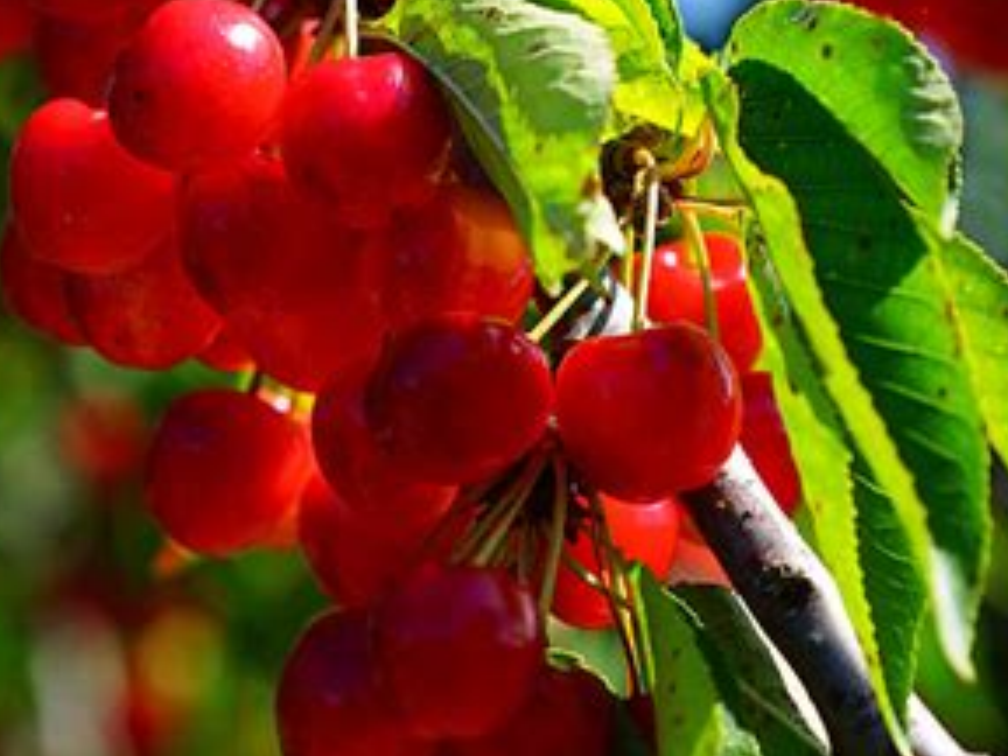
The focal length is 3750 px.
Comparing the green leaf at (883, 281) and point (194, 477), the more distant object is point (194, 477).
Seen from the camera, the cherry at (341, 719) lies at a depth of 37.0 cm.
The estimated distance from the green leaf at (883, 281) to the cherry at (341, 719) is 7.2 cm.
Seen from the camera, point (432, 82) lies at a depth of 36.3 cm.
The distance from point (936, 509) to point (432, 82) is 6.5 cm.
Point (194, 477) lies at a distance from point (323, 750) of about 3.7 cm.
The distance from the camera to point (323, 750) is 37.1 cm.
